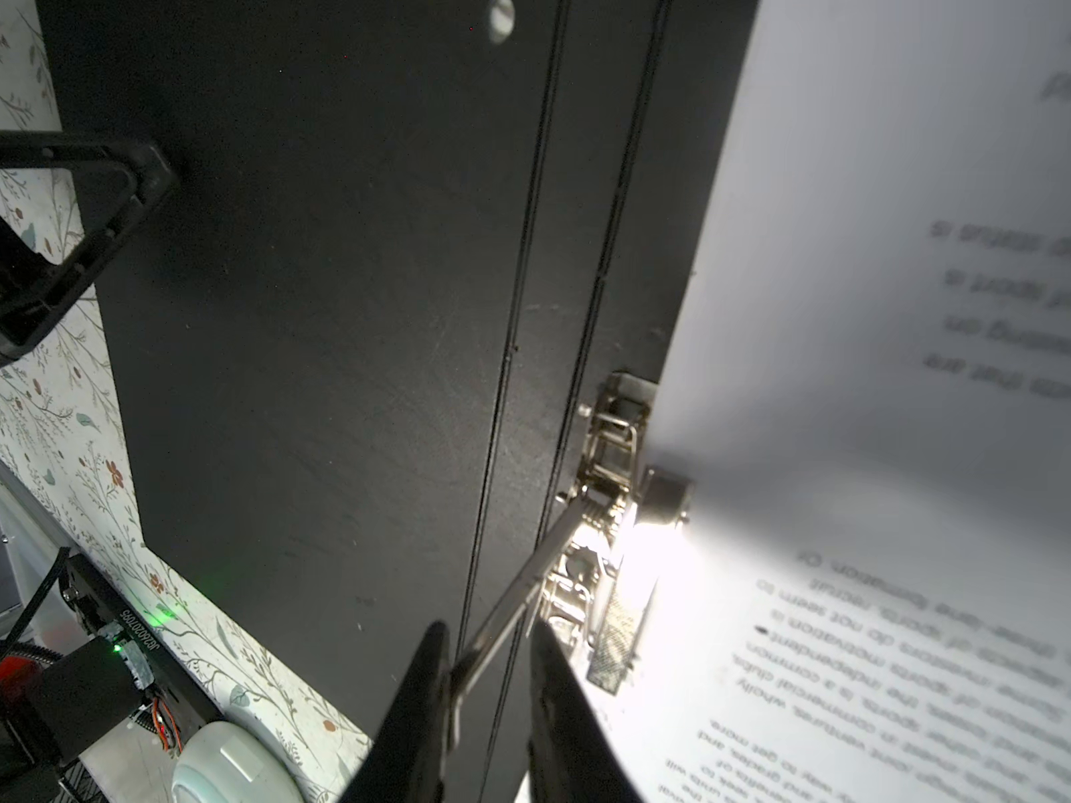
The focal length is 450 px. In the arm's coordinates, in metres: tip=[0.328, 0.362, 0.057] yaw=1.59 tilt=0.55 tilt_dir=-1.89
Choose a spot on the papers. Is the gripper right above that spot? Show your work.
Papers: pixel (914, 417)
Going straight down, the gripper lands at: (485, 649)
Error right in the picture ≈ 0.067 m
Error up in the picture ≈ 0.048 m
Picture right, in the arm's axes = (cos(yaw), sin(yaw)) = (cos(1.59), sin(1.59)) = (-0.019, 1.000)
Picture up, in the arm's axes = (-sin(yaw), cos(yaw)) = (-1.000, -0.019)
Move = error right × picture right + error up × picture up = 0.067 × (-0.019, 1.000) + 0.048 × (-1.000, -0.019) = (-0.049, 0.066) m
Goal = tip + move = (0.328, 0.362) + (-0.049, 0.066) = (0.279, 0.428) m
Length of the move = √((-0.049)² + 0.066²) = 0.082 m
Lined up (within 0.02 m)? 0.082 ≥ 0.02, so no
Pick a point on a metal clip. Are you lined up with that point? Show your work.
Metal clip: pixel (608, 487)
Going straight down, the gripper lands at: (485, 649)
Error right in the picture ≈ 0.013 m
Error up in the picture ≈ 0.020 m
Picture right, in the arm's axes = (cos(yaw), sin(yaw)) = (cos(1.59), sin(1.59)) = (-0.019, 1.000)
Picture up, in the arm's axes = (-sin(yaw), cos(yaw)) = (-1.000, -0.019)
Move = error right × picture right + error up × picture up = 0.013 × (-0.019, 1.000) + 0.020 × (-1.000, -0.019) = (-0.020, 0.013) m
Goal = tip + move = (0.328, 0.362) + (-0.020, 0.013) = (0.308, 0.375) m
Length of the move = √((-0.020)² + 0.013²) = 0.024 m
Lined up (within 0.02 m)? 0.024 ≥ 0.02, so no
